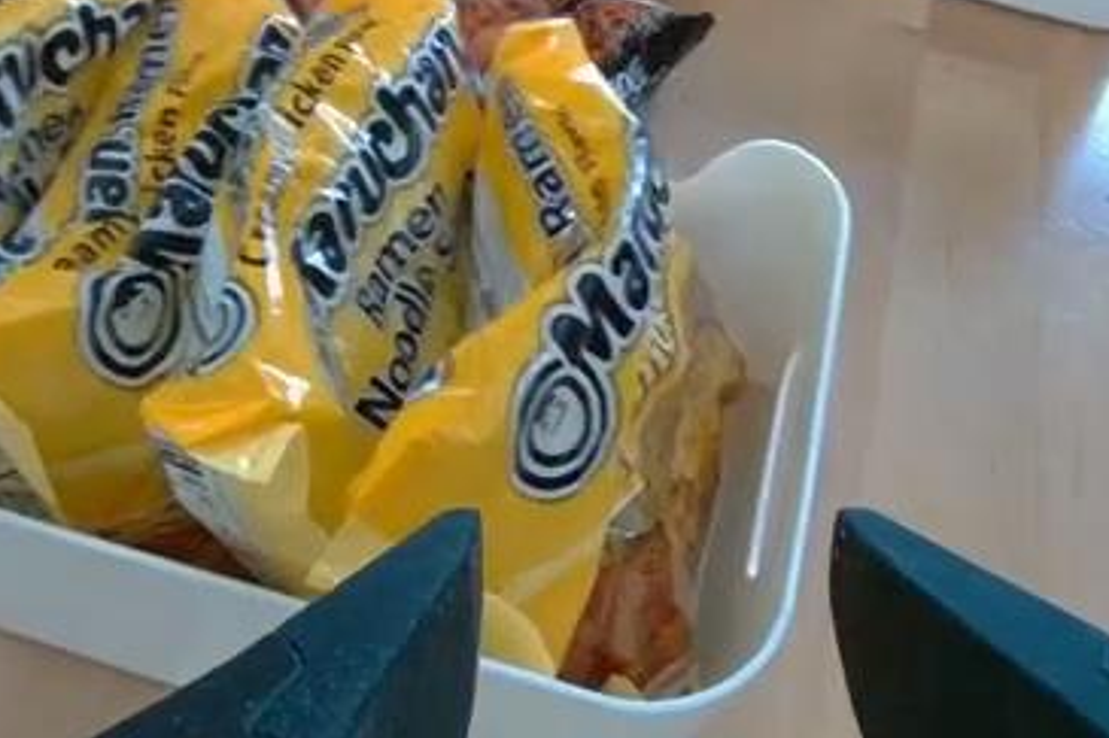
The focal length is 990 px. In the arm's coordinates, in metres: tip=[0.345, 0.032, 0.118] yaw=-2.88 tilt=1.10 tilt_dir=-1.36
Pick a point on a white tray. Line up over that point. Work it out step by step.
White tray: at (104, 602)
Where the gripper would land: (603, 714)
Error right in the image ≈ -0.085 m
Error up in the image ≈ 0.028 m
Image right, in the arm's axes = (cos(yaw), sin(yaw)) = (cos(-2.88), sin(-2.88)) = (-0.966, -0.259)
Image up, in the arm's axes = (-sin(yaw), cos(yaw)) = (0.259, -0.966)
Move = error right × image right + error up × image up = -0.085 × (-0.966, -0.259) + 0.028 × (0.259, -0.966) = (0.089, -0.005) m
New position = tip + move = (0.345, 0.032) + (0.089, -0.005) = (0.434, 0.027) m
Length of the move = √(0.089² + (-0.005)²) = 0.089 m
Lined up to begin with (within 0.02 m)? 0.089 ≥ 0.02, so no
